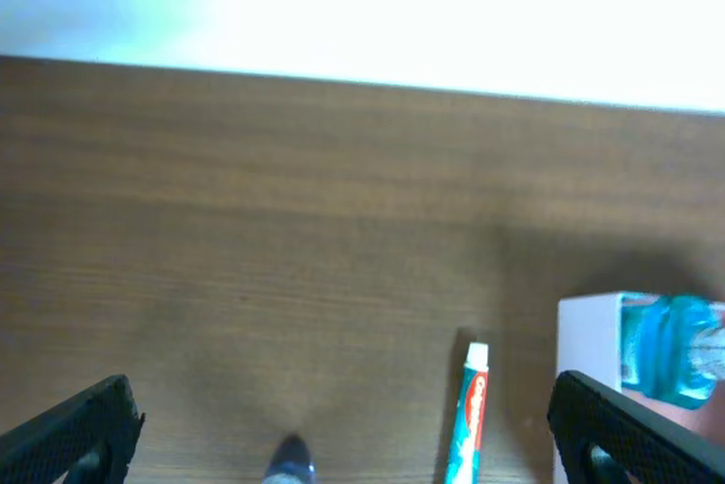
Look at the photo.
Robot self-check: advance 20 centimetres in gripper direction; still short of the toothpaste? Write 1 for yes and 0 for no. 1
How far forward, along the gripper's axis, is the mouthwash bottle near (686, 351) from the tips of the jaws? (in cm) approximately 15.6 centimetres
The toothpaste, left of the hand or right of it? right
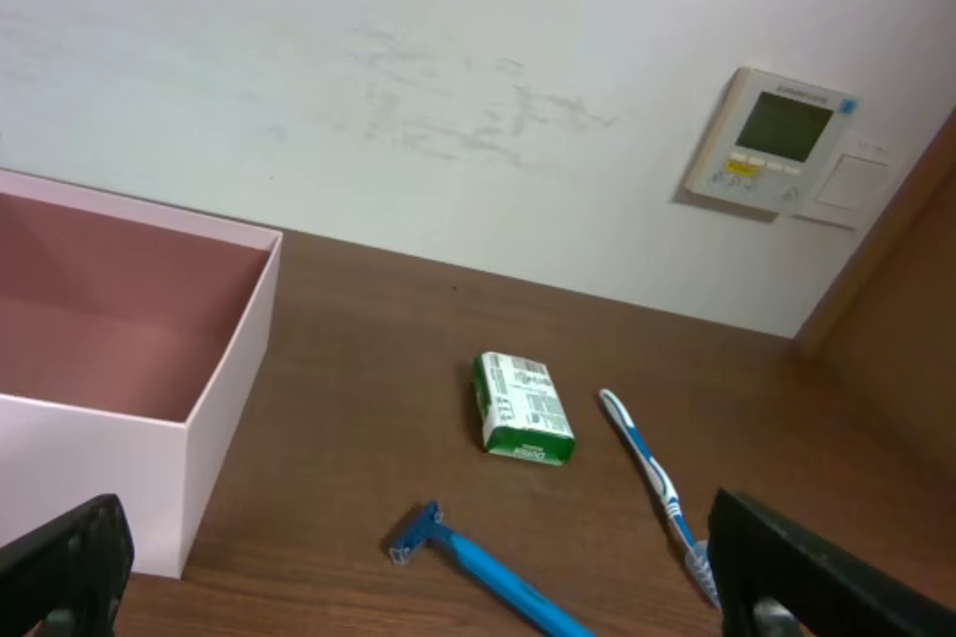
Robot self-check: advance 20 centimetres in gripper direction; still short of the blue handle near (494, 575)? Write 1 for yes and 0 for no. 0
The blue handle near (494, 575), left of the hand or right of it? right
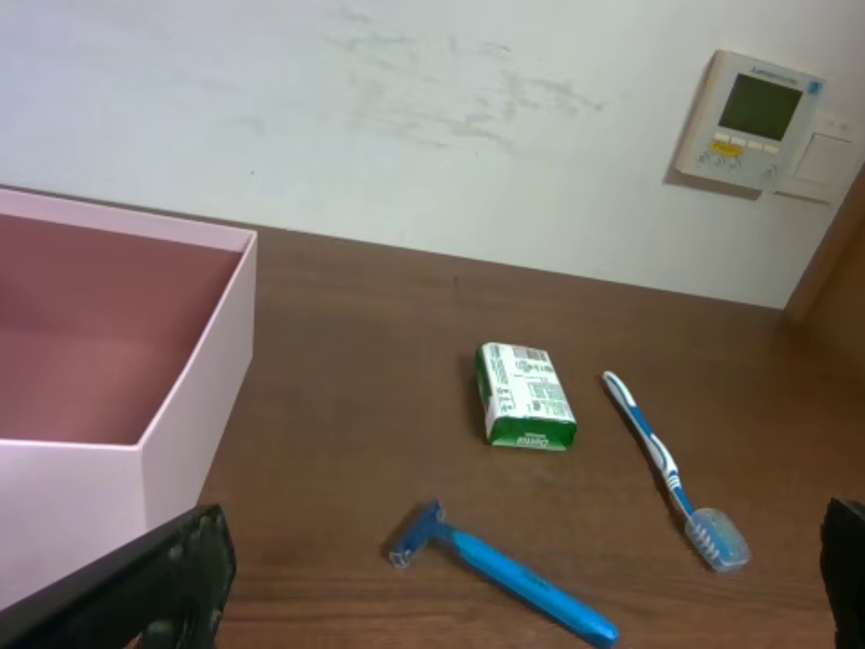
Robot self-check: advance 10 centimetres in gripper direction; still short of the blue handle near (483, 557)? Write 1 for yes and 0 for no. 1
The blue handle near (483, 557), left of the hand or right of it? left
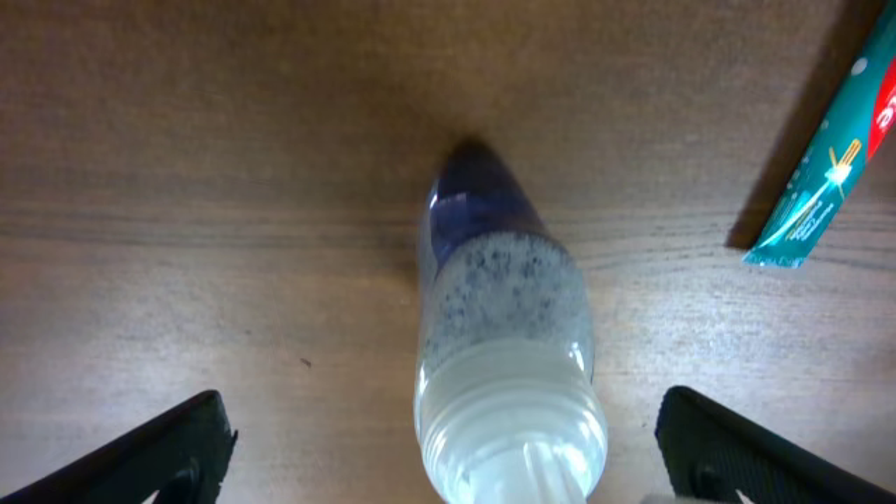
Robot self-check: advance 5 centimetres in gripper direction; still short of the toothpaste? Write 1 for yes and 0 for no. 1
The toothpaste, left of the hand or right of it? right
